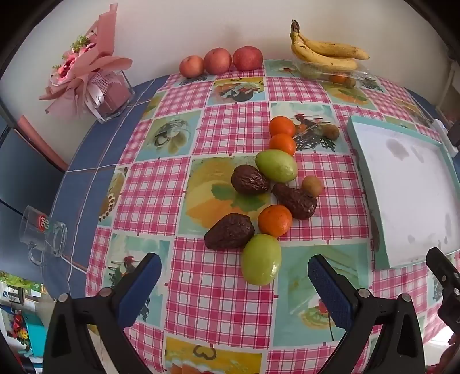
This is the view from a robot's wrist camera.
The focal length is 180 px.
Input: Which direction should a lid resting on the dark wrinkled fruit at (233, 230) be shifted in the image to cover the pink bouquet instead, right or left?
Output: Left
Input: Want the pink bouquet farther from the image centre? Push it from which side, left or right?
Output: Right
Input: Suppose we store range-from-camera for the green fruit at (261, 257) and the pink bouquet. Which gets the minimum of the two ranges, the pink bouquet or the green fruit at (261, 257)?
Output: The green fruit
